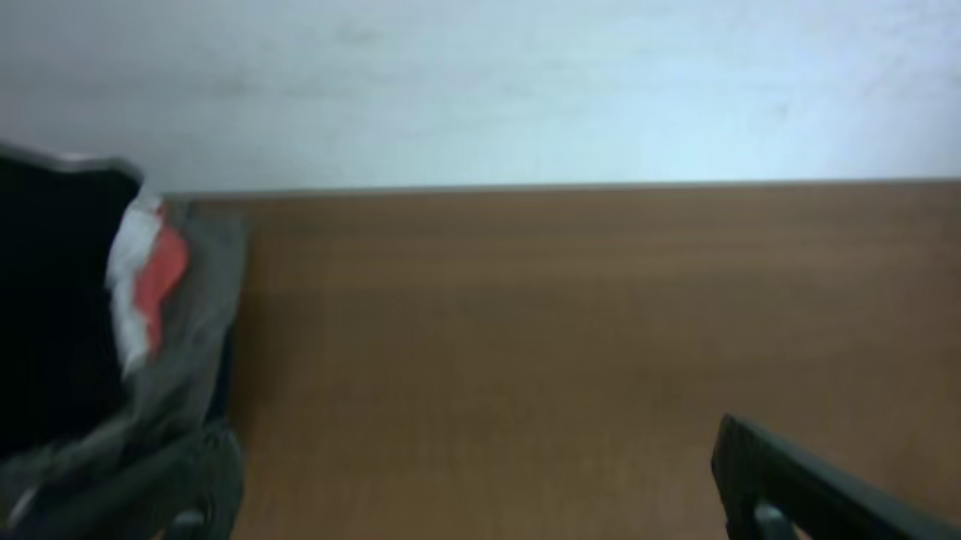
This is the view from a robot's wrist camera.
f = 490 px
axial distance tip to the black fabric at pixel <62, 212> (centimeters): 20.3
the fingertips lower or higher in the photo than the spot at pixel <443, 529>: higher
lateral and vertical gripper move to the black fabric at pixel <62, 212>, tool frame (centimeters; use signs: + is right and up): -25.0, -2.3
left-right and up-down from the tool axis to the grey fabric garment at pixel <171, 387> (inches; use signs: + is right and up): -7.4, -4.8
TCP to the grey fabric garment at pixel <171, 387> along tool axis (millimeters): 162
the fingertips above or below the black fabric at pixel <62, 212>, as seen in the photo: below
